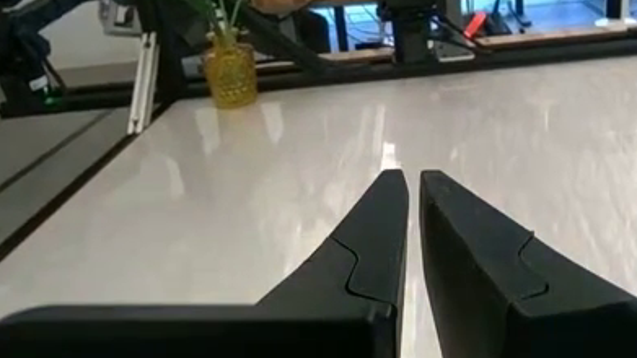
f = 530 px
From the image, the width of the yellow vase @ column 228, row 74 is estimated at 2.7 inches.
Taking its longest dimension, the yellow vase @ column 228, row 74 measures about 3.7 inches.
